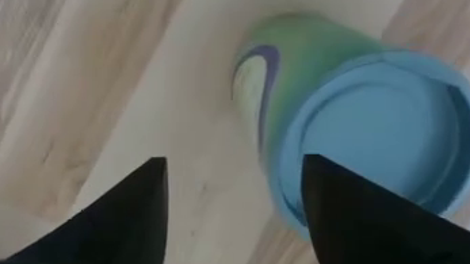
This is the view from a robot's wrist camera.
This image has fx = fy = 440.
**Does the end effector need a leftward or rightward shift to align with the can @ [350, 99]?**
Right, I think.

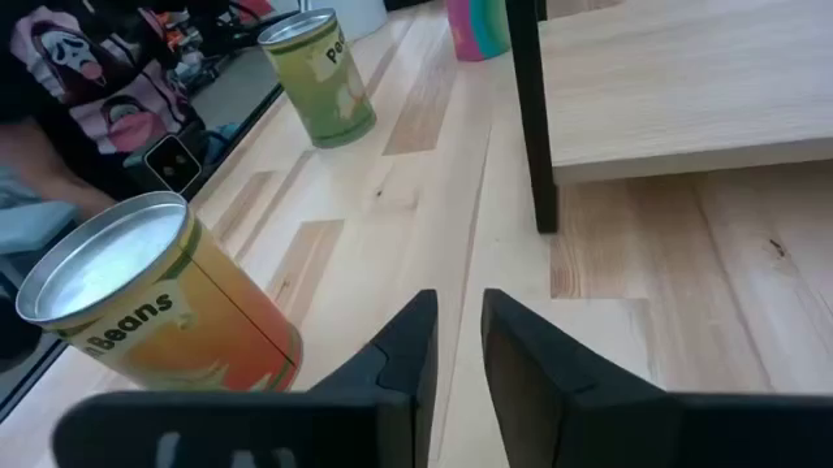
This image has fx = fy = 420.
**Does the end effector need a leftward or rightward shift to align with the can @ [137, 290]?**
Left, I think.

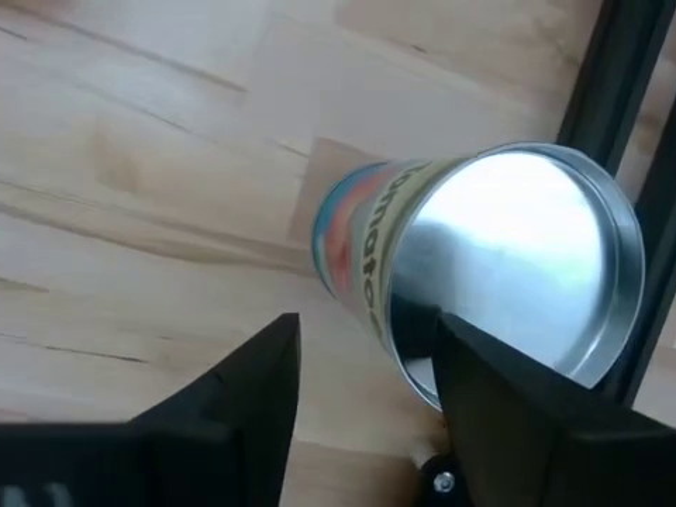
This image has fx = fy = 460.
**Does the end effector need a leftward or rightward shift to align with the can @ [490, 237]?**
Right, I think.

